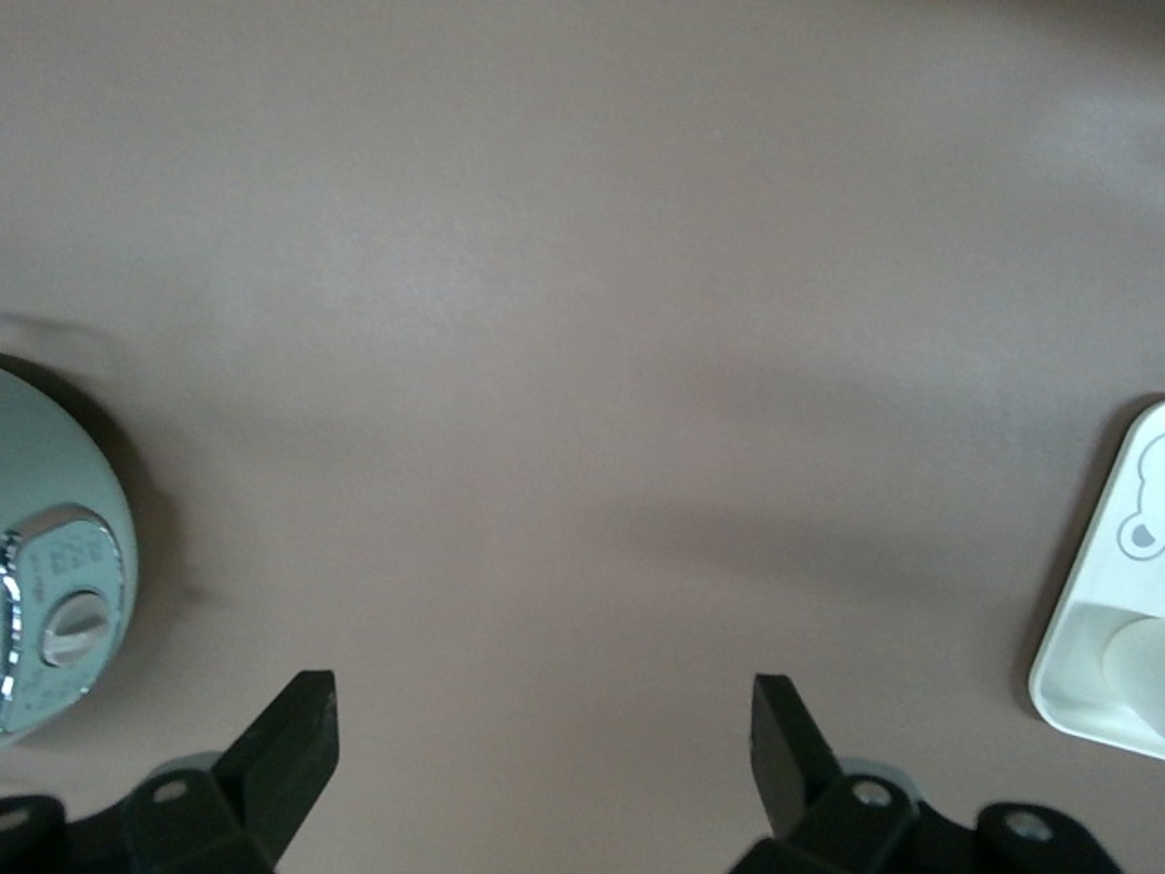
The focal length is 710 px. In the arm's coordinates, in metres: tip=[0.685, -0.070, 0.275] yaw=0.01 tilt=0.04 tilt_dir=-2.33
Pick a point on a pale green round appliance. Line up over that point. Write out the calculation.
Pale green round appliance: at (46, 583)
Spot straight below the gripper: (584, 492)
Gap right in the picture ≈ -0.272 m
Gap up in the picture ≈ -0.025 m
Picture right, in the arm's axes = (cos(yaw), sin(yaw)) = (cos(0.01), sin(0.01)) = (1.000, 0.010)
Picture up, in the arm's axes = (-sin(yaw), cos(yaw)) = (-0.010, 1.000)
Move = gap right · picture right + gap up · picture up = -0.272 · (1.000, 0.010) + (-0.025) · (-0.010, 1.000) = (-0.272, -0.028) m
Target = tip + move = (0.685, -0.070) + (-0.272, -0.028) = (0.413, -0.098) m
Length of the move = √((-0.272)² + (-0.028)²) = 0.273 m
Lined up already (within 0.02 m)? 0.273 ≥ 0.02, so no
